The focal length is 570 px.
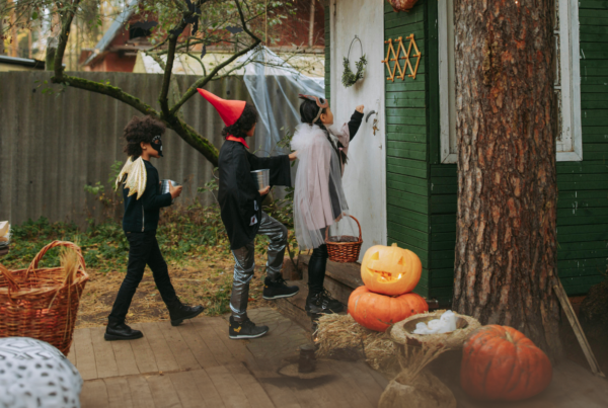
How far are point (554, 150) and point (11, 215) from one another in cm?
785

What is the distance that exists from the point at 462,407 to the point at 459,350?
0.36 meters

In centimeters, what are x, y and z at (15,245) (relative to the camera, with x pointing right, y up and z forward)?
(-403, -58, 793)

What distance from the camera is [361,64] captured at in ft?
17.9

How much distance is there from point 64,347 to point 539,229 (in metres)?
3.01

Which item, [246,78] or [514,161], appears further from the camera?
[246,78]

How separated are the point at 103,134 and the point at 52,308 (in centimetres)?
636

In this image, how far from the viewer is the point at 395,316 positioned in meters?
3.94

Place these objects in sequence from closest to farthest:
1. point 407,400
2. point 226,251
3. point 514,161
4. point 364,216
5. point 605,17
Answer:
point 407,400 → point 514,161 → point 605,17 → point 364,216 → point 226,251

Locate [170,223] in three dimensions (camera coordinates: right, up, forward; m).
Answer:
(-2.11, -0.31, 9.00)

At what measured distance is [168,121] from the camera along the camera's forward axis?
22.7 ft

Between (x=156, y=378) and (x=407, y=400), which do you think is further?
(x=156, y=378)

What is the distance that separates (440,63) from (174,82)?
17.6ft

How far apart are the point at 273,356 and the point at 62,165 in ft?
19.5

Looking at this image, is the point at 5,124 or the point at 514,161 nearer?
the point at 514,161

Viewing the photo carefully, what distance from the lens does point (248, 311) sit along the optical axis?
564 cm

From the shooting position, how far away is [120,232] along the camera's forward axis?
8594 mm

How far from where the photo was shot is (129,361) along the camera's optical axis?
4254mm

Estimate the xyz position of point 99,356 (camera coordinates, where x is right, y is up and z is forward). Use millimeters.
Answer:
(-1567, -1174, 4352)

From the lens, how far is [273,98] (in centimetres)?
934

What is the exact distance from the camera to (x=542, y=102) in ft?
12.0

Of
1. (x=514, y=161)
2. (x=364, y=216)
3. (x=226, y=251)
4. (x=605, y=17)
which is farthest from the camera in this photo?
(x=226, y=251)

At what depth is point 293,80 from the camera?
9.25 meters
